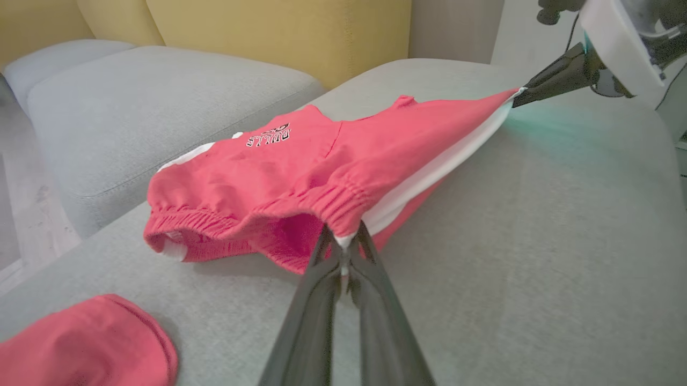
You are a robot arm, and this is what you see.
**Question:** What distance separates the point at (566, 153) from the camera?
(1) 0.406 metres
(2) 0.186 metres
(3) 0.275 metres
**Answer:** (3) 0.275 metres

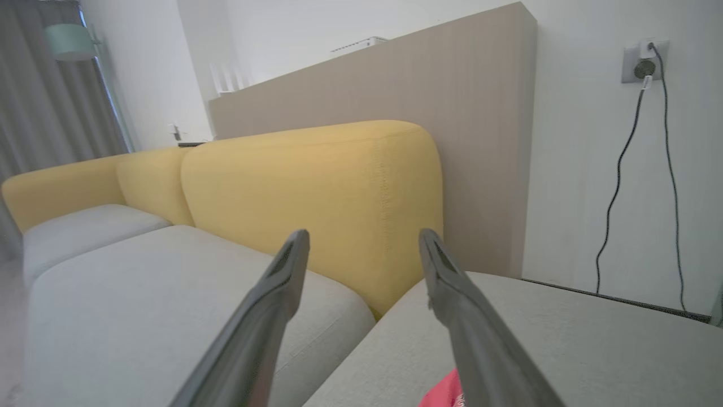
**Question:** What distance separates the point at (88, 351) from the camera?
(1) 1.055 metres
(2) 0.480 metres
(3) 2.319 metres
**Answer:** (2) 0.480 metres

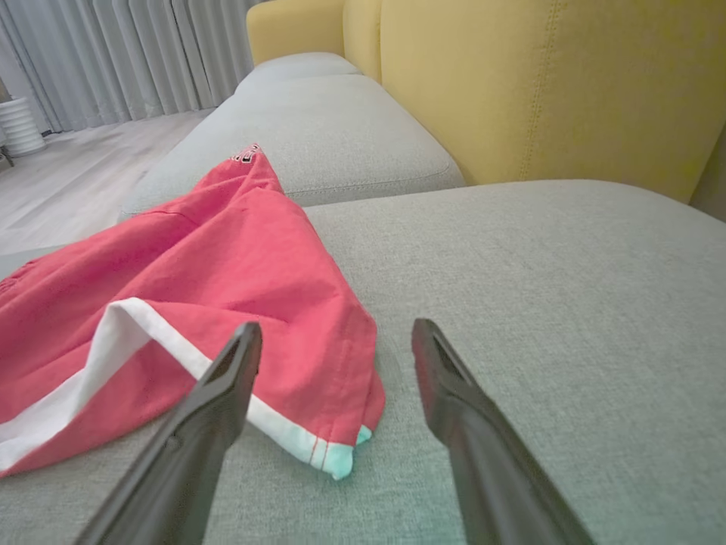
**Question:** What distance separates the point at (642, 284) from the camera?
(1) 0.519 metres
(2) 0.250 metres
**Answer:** (2) 0.250 metres

